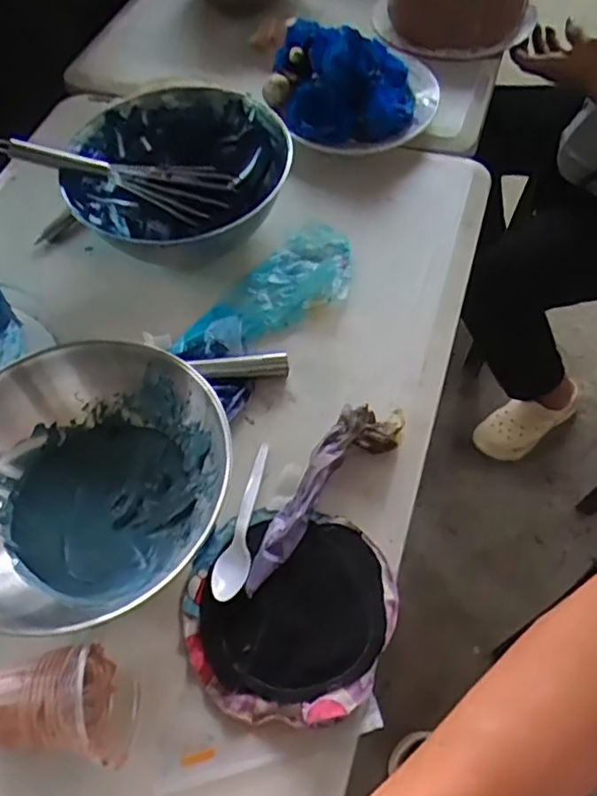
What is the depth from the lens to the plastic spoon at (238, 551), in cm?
54.0
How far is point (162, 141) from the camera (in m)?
0.657
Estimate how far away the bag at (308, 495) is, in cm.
53.6
